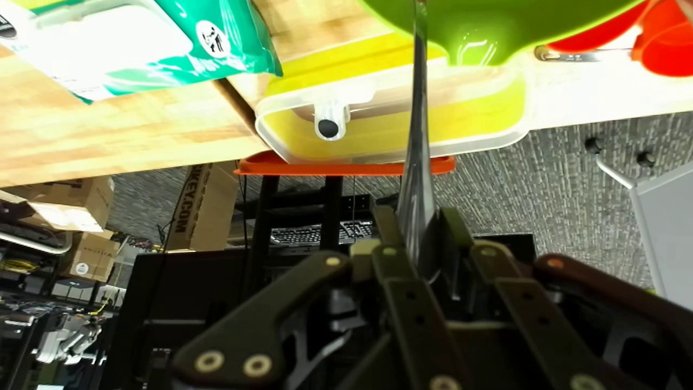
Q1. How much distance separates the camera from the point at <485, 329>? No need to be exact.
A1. 4 inches

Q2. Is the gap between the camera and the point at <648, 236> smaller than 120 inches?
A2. yes

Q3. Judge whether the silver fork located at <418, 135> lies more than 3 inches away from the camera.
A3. yes

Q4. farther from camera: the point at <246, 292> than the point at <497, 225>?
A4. no

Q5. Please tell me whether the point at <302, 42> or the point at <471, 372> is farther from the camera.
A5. the point at <302, 42>

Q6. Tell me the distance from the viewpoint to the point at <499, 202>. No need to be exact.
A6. 110 inches

